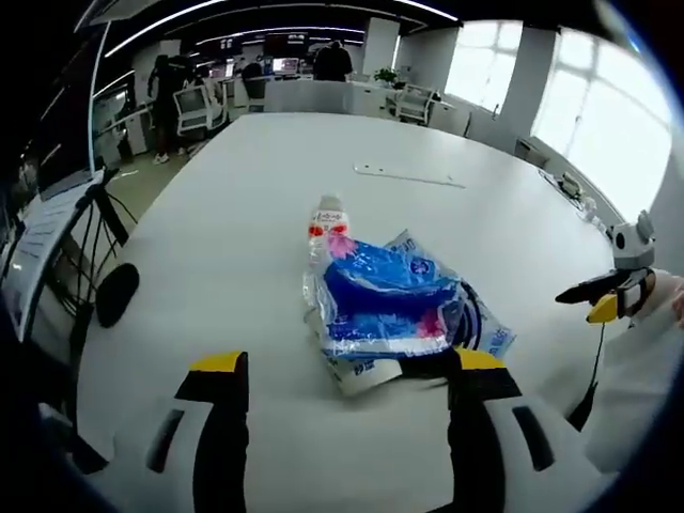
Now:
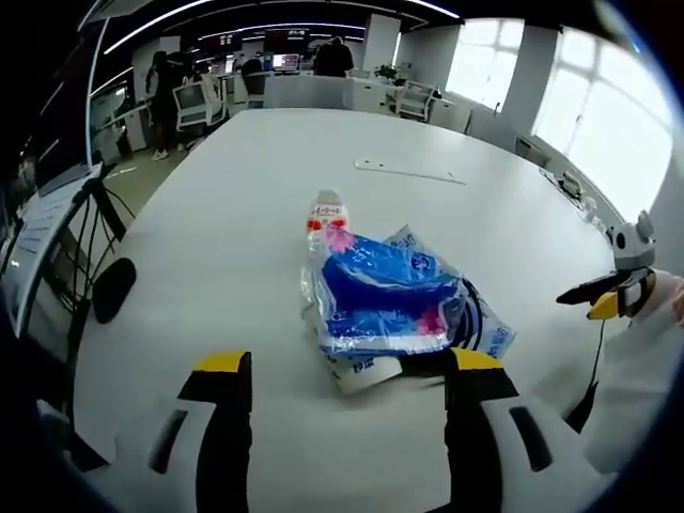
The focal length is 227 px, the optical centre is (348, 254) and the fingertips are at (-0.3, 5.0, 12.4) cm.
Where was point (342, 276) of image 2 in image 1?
[343, 281]
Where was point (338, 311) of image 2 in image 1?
[339, 315]
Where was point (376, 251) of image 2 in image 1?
[377, 256]
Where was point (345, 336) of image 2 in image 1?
[346, 339]
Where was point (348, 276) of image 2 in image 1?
[349, 281]
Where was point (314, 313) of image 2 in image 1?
[316, 317]
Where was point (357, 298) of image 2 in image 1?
[357, 303]
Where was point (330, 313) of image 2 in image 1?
[331, 317]
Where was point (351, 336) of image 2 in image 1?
[352, 339]
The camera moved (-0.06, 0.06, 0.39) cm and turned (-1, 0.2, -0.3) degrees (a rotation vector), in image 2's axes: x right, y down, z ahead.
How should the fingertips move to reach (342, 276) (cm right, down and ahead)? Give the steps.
Same point in image 1: (343, 281)
Lens distortion: small
Corrected for the turn = (343, 281) rotated by (1, -0.2, 0.3) degrees = (342, 277)
Shift in y = 277 - 276 = 1 px, too small to triangulate
Estimated depth ~ 16.2 cm
Right of the camera = (x - centre x) * depth / focal length = (342 - 348) * 16.2 / 227 = -0.4 cm
Down from the camera = (y - centre y) * depth / focal length = (276 - 254) * 16.2 / 227 = 1.6 cm
From the fingertips = (right, down, depth) - fingertips = (-0.4, 1.6, 16.2) - (-0.3, 5.0, 12.4) = (-0.1, -3.4, 3.8) cm
Would closing now pinch that exact spot? no
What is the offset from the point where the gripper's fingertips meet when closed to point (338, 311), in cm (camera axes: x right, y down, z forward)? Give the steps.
Same point in image 1: (339, 315)
Lens distortion: small
Corrected for the turn = (339, 315) rotated by (1, -0.2, 0.3) degrees = (338, 311)
Shift in x = 338 - 338 = 0 px, too small to triangulate
Estimated depth ~ 16.1 cm
Right of the camera = (x - centre x) * depth / focal length = (338 - 348) * 16.1 / 227 = -0.7 cm
Down from the camera = (y - centre y) * depth / focal length = (311 - 254) * 16.1 / 227 = 4.0 cm
From the fingertips = (right, down, depth) - fingertips = (-0.7, 4.0, 16.1) - (-0.3, 5.0, 12.4) = (-0.4, -1.0, 3.7) cm
Would closing now pinch that exact spot? no
